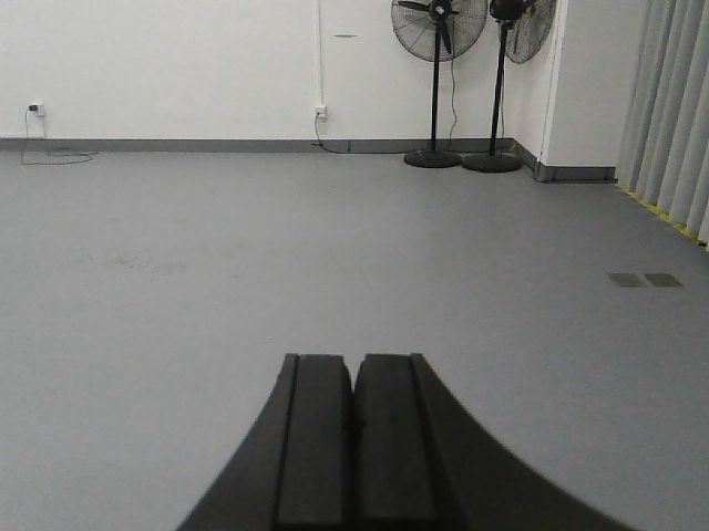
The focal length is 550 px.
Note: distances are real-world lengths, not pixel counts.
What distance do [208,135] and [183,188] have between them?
2.994 feet

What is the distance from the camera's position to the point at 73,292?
6.772 feet

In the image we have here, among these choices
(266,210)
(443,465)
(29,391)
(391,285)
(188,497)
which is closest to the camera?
(443,465)

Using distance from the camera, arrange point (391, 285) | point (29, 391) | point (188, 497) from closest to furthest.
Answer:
point (188, 497), point (29, 391), point (391, 285)

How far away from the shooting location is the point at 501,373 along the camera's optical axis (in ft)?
5.244

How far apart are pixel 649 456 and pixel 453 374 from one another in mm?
511

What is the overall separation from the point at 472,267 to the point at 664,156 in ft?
3.953

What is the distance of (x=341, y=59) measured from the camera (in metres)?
3.780

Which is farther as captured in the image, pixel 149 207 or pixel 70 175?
pixel 70 175

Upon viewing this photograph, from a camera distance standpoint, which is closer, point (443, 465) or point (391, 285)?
point (443, 465)

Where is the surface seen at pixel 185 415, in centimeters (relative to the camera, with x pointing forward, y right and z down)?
(143.7, -44.5, 43.9)

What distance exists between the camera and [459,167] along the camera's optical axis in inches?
141.11

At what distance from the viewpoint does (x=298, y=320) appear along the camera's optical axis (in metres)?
1.869

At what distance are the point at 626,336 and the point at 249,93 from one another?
3.006 meters

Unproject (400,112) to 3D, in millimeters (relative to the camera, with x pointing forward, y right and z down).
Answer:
(3894, 305, -952)

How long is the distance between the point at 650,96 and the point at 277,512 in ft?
10.362

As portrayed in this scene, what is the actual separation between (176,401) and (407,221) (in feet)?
5.003

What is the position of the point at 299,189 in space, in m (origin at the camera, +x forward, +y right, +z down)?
(3.211, -0.335, -0.334)

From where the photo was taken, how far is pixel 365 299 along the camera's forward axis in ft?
6.578

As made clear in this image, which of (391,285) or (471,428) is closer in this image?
(471,428)

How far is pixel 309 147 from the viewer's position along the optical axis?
402.8cm

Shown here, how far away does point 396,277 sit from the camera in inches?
85.13

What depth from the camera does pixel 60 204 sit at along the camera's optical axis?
3012 millimetres
